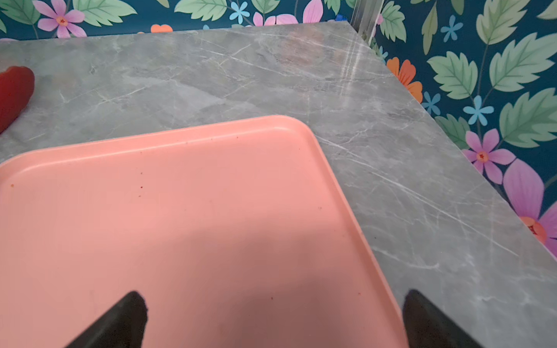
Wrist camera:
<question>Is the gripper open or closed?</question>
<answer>It is open.</answer>
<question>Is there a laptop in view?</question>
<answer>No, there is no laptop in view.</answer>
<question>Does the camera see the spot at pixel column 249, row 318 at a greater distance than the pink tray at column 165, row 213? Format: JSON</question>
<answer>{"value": false}</answer>
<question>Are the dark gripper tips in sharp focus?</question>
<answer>No, the dark gripper tips at the bottom edge look blurry.</answer>
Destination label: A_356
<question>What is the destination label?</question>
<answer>The destination label is A_356.</answer>
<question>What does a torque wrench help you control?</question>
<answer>It helps you control how tightly a bolt or nut is turned.</answer>
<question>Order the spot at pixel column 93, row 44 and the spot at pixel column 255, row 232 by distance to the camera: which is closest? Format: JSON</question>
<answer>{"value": "spot at pixel column 255, row 232"}</answer>
